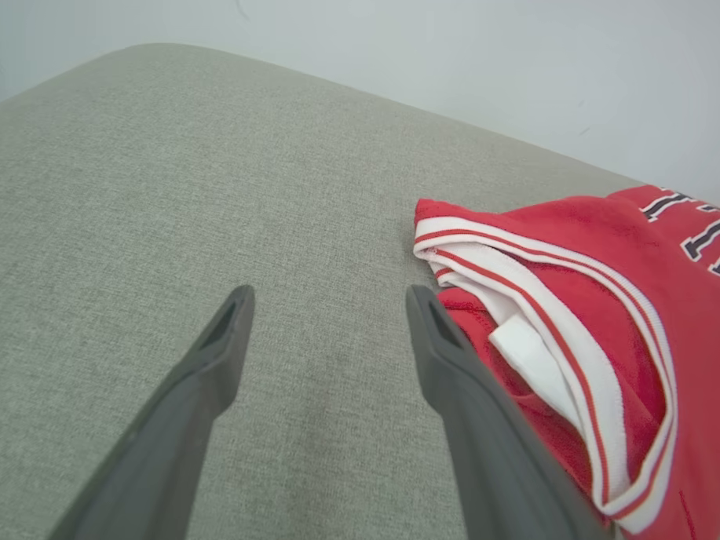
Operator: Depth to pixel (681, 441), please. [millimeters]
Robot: 166 millimeters.
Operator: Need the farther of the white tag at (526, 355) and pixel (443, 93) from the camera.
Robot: Pixel (443, 93).
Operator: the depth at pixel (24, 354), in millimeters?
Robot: 140 millimeters.
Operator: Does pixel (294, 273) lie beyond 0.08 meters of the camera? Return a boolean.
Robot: True
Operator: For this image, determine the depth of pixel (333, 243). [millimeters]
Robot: 215 millimeters.
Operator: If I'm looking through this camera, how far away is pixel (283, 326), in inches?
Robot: 7.0 inches.
